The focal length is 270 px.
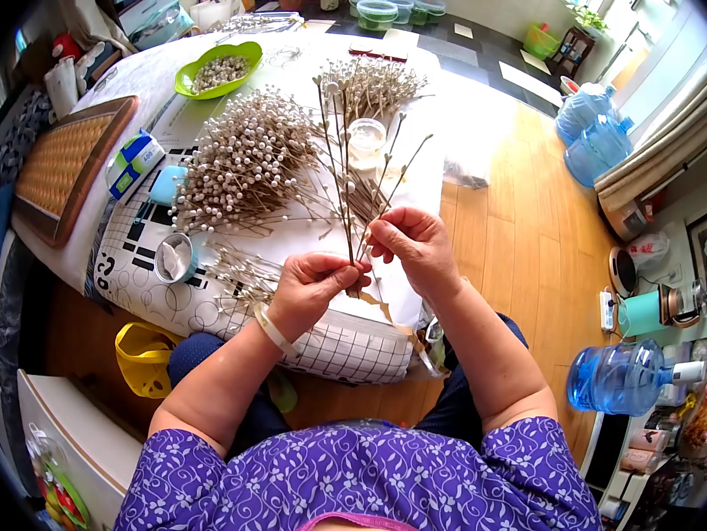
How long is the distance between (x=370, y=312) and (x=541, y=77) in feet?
7.596

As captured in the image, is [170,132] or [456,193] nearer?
[170,132]

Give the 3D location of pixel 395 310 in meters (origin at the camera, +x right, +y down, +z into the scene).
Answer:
(0.064, 0.070, 0.411)

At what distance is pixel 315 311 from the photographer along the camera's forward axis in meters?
0.277

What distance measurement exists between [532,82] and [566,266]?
4.579ft

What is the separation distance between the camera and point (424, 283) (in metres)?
0.278

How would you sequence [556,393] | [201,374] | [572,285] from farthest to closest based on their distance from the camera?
1. [572,285]
2. [556,393]
3. [201,374]

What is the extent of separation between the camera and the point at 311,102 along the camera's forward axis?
0.497 m

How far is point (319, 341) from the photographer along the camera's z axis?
0.380m

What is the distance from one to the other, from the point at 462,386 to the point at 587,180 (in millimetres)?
1430

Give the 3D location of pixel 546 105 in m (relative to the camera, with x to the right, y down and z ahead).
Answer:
(1.293, -1.085, 1.237)

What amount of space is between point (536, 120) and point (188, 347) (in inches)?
69.64

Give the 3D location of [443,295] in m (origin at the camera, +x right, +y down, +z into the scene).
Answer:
(0.095, 0.032, 0.276)

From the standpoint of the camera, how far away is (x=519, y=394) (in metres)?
0.256

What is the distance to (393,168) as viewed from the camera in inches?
18.60

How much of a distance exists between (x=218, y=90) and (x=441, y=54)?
148.3cm

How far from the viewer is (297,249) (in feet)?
1.379

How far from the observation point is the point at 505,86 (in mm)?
1240

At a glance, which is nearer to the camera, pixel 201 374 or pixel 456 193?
pixel 201 374

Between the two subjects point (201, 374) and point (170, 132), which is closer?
point (201, 374)

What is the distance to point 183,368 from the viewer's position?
296 millimetres

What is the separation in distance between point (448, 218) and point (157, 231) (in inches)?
33.67

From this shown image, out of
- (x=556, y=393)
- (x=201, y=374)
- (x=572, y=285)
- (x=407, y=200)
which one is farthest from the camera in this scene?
(x=572, y=285)
